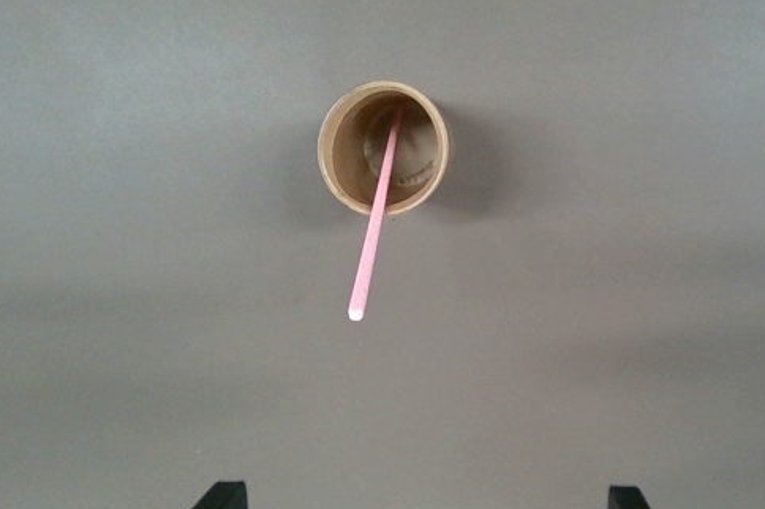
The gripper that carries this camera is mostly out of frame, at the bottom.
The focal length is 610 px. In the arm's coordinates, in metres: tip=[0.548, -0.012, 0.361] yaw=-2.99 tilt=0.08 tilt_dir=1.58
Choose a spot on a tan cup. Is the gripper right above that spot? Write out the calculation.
Tan cup: at (345, 150)
Spot straight below the gripper: (461, 262)
Offset right in the image ≈ -0.077 m
Offset up in the image ≈ 0.094 m
Image right, in the arm's axes = (cos(yaw), sin(yaw)) = (cos(-2.99), sin(-2.99)) = (-0.989, -0.151)
Image up, in the arm's axes = (-sin(yaw), cos(yaw)) = (0.151, -0.989)
Move = offset right · image right + offset up · image up = -0.077 · (-0.989, -0.151) + 0.094 · (0.151, -0.989) = (0.090, -0.081) m
Target = tip + move = (0.548, -0.012) + (0.090, -0.081) = (0.638, -0.093) m
Length of the move = √(0.090² + (-0.081)²) = 0.121 m
Lined up (within 0.02 m)? 0.121 ≥ 0.02, so no
